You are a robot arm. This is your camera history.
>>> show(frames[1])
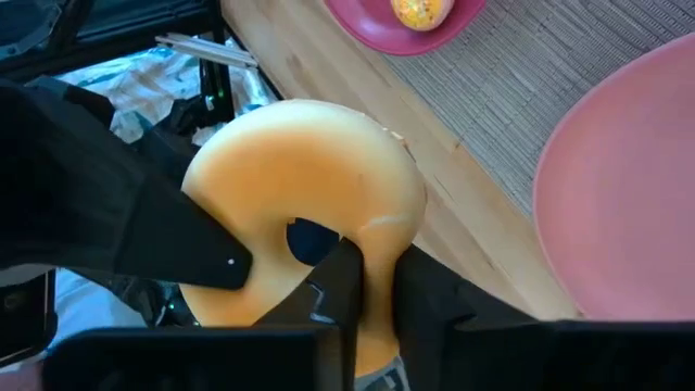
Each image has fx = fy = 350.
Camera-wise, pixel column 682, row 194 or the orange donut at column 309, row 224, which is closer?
The orange donut at column 309, row 224.

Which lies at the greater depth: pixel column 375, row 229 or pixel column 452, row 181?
Pixel column 452, row 181.

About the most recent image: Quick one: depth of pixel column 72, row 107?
Approximately 9.8 cm.

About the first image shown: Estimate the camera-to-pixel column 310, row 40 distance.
Approximately 37.8 cm.

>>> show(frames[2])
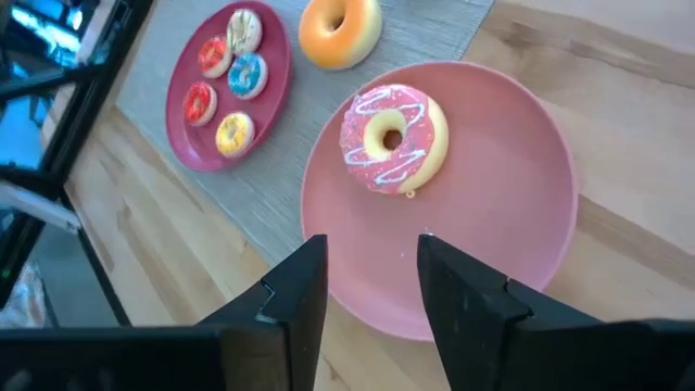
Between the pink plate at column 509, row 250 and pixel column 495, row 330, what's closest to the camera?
Pixel column 495, row 330.

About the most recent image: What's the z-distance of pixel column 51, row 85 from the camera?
Approximately 52.0 cm.

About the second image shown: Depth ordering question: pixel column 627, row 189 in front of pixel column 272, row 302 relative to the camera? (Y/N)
N.

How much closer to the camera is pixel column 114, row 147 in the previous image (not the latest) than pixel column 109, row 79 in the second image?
47.2 cm.

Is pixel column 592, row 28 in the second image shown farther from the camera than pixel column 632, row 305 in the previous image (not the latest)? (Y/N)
Y.

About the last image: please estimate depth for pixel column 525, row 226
Approximately 21.8 cm.

